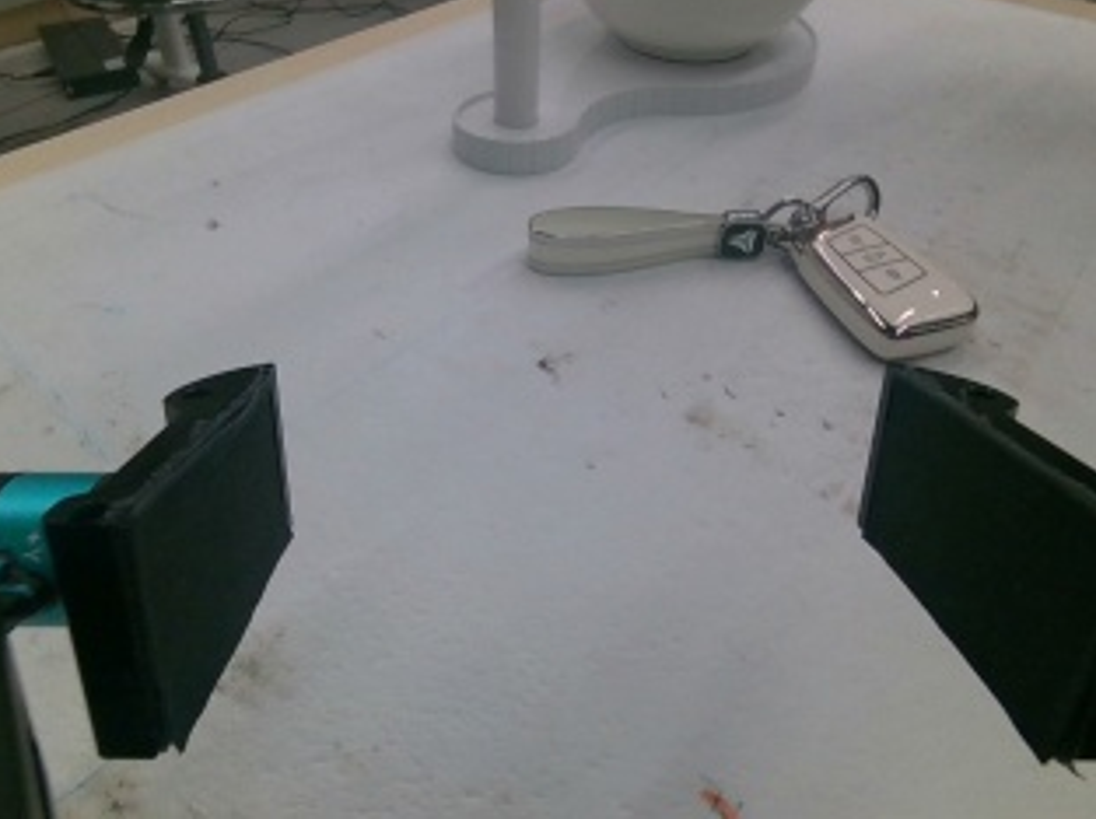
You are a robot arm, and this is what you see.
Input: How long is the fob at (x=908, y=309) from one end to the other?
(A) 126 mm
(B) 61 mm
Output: B
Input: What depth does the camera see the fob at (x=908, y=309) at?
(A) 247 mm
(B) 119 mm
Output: A
